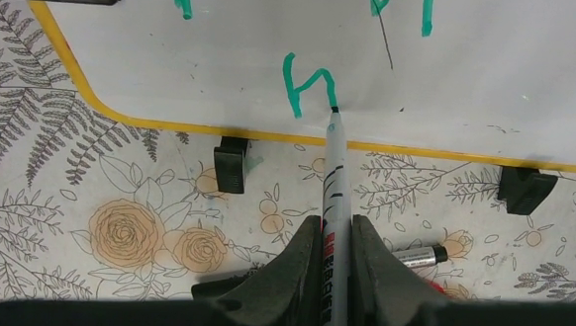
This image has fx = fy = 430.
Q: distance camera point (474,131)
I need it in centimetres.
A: Approx. 19.8cm
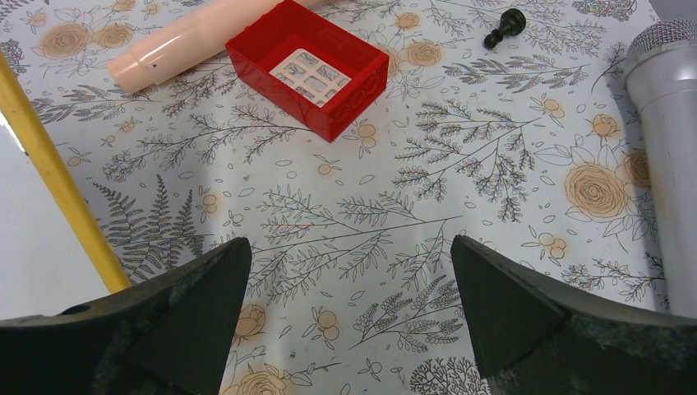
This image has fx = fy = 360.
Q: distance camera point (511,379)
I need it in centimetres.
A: Approx. 9.4cm
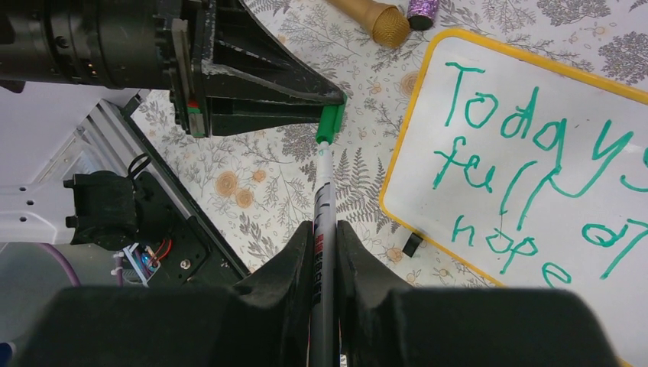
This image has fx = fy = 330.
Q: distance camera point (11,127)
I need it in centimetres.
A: Approx. 56.7cm
